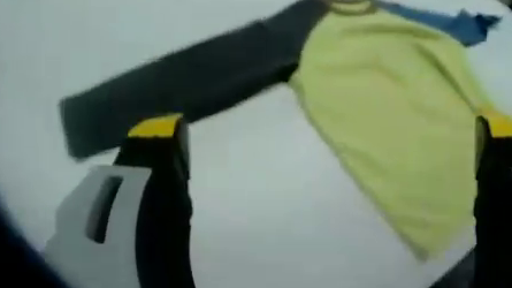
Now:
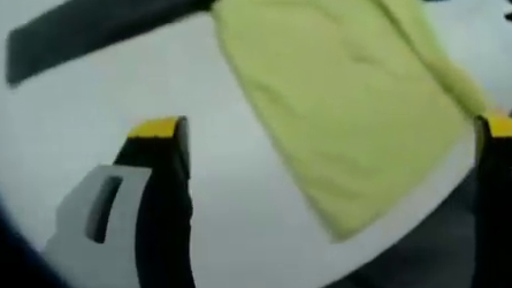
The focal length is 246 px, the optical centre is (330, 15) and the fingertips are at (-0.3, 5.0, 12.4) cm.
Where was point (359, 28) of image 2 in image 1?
[416, 83]
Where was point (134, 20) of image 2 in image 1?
[214, 93]
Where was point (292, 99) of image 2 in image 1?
[377, 157]
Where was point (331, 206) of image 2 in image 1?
[419, 239]
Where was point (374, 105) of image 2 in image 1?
[438, 152]
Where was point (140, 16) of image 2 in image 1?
[221, 90]
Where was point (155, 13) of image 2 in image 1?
[235, 86]
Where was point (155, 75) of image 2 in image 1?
[251, 149]
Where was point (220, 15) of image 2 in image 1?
[301, 87]
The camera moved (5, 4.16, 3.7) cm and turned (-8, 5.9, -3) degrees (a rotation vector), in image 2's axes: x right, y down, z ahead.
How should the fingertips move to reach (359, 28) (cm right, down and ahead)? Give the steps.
Match in image 1: (416, 83)
Lens distortion: too large to triangulate
Depth by eye ≈ 30.8 cm
Right of the camera = (x - centre x) × depth / focal length = (359 - 330) × 30.8 / 246 = 3.6 cm
Down from the camera = (y - centre y) × depth / focal length = (28 - 15) × 30.8 / 246 = 1.6 cm
Offset = (right, down, depth) - fingertips = (3.6, 1.6, 30.8) - (-0.3, 5.0, 12.4) = (3.9, -3.4, 18.4) cm
Would the fingertips close on that exact spot? no
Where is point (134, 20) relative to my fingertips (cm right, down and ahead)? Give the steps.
Match in image 1: (214, 93)
Lens distortion: too large to triangulate
Depth by eye ≈ 19.1 cm
Right of the camera ≈ -20.1 cm
Down from the camera ≈ 0.5 cm
Offset = (right, down, depth) - fingertips = (-20.1, 0.5, 19.1) - (-0.3, 5.0, 12.4) = (-19.8, -4.5, 6.7) cm
Would the fingertips close on that exact spot? no
